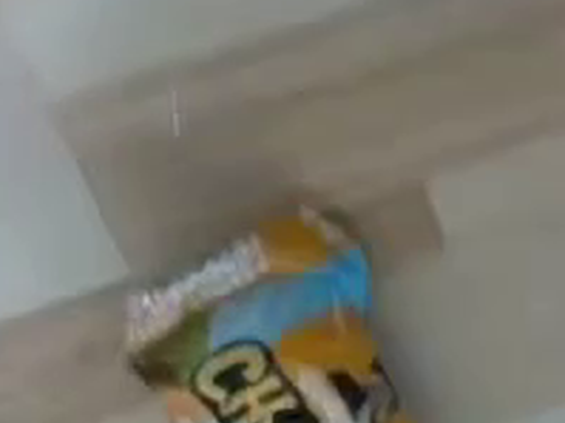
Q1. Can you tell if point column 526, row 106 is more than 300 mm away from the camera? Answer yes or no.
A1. no

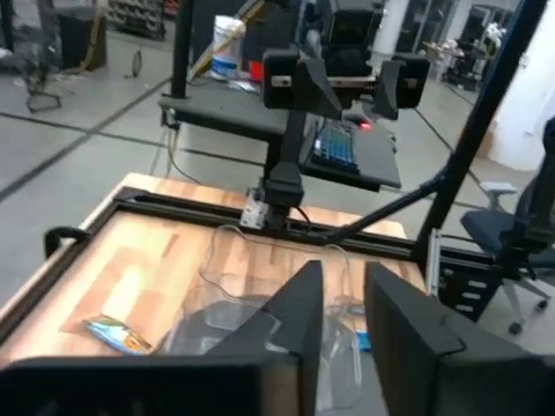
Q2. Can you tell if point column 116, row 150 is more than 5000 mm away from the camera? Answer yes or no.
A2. no

